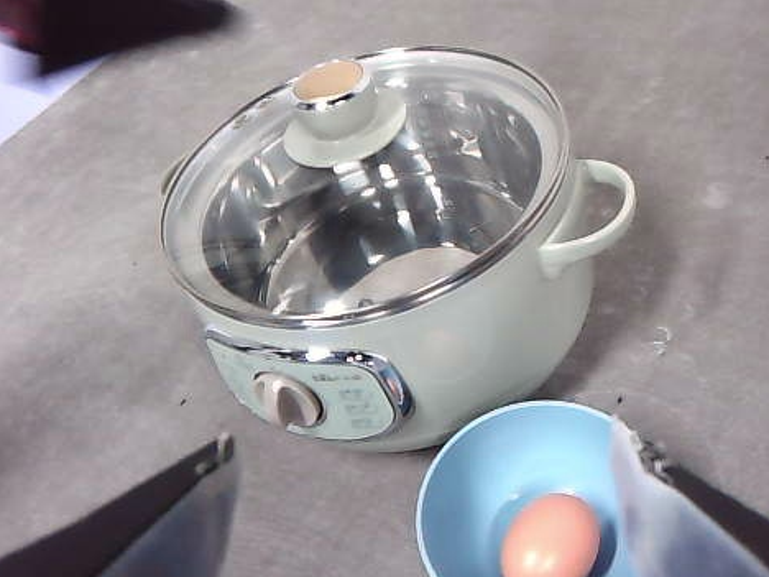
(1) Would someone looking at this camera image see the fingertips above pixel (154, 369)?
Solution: No.
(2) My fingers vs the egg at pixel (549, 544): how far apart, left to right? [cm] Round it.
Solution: Best guess: 6 centimeters to the right.
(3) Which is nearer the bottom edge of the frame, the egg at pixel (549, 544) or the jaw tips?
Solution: The egg at pixel (549, 544) is nearer the bottom of the frame than the jaw tips.
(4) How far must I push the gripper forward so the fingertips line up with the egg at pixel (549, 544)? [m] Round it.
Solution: Approximately 0.17 meters.
